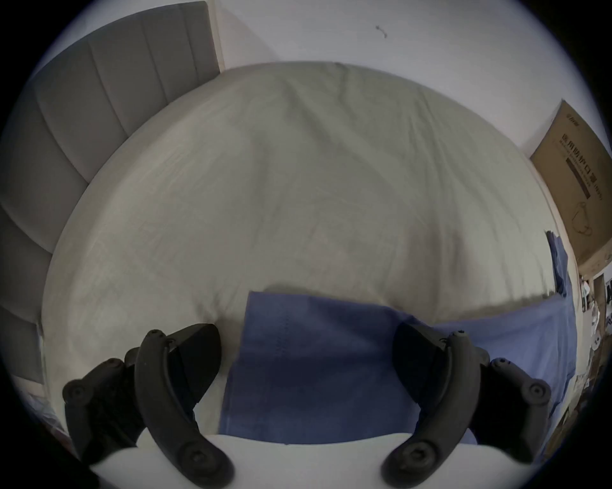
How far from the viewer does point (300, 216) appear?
4.34 inches

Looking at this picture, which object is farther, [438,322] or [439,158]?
[439,158]

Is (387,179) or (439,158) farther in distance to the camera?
(439,158)

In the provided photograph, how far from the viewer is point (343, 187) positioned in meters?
0.122

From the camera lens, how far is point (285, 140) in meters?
0.148

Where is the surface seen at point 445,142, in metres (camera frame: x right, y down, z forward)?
(0.187, -0.138, 0.171)

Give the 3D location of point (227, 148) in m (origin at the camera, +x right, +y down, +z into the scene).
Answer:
(-0.074, -0.092, 0.146)

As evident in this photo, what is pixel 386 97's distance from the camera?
0.753 ft

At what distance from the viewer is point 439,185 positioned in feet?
0.422

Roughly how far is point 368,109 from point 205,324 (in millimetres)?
284

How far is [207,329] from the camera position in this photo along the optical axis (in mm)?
73

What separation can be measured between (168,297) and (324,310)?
3.64 inches

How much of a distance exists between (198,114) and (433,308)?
0.361 meters

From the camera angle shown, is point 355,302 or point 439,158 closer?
point 355,302

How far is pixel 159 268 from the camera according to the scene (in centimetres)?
9.4

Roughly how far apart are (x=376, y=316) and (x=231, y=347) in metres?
0.076

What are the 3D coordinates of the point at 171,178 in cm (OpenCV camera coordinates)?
(-12.6, -6.3, 13.2)

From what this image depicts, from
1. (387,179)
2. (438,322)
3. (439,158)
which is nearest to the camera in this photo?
(438,322)

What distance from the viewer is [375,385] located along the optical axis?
0.234 ft

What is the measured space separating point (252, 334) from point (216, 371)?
0.092 ft

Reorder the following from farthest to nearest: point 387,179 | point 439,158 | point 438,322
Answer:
point 439,158, point 387,179, point 438,322

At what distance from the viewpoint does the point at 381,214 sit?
0.112 meters

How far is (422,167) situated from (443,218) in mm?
58
